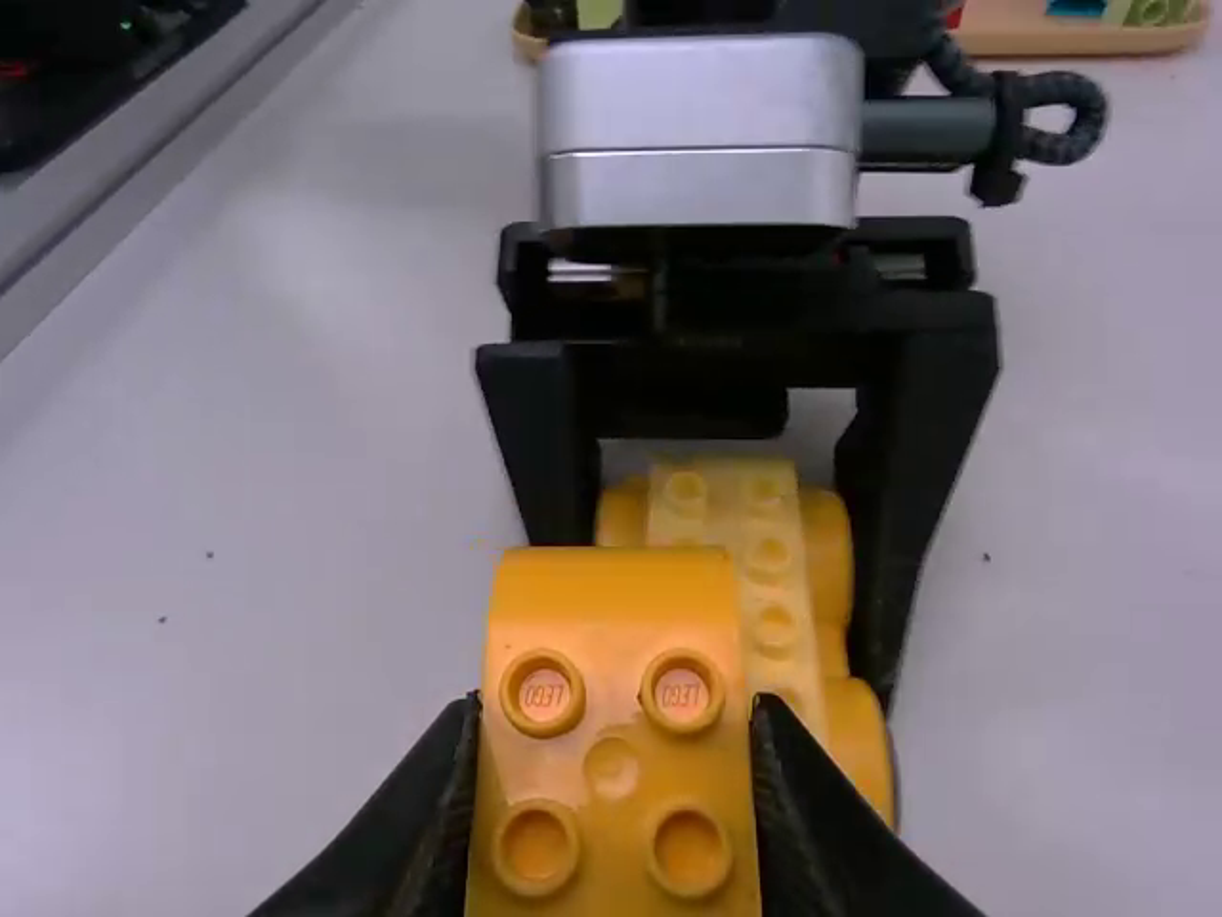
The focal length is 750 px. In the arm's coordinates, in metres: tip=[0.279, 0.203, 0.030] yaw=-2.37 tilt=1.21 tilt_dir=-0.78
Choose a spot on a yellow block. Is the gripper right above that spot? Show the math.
Yellow block: at (611, 767)
Spot straight below the gripper: (618, 742)
Gap right in the image ~ 0.000 m
Gap up in the image ~ -0.006 m
Image right, in the arm's axes = (cos(yaw), sin(yaw)) = (cos(-2.37), sin(-2.37)) = (-0.717, -0.697)
Image up, in the arm's axes = (-sin(yaw), cos(yaw)) = (0.697, -0.717)
Move = gap right * image right + gap up * image up = 0.000 * (-0.717, -0.697) + (-0.006) * (0.697, -0.717) = (-0.004, 0.004) m
New position = tip + move = (0.279, 0.203) + (-0.004, 0.004) = (0.275, 0.207) m
Distance to move = sqrt((-0.004)**2 + 0.004**2) = 0.006 m
Lined up (within 0.02 m)? 0.006 < 0.02, so yes
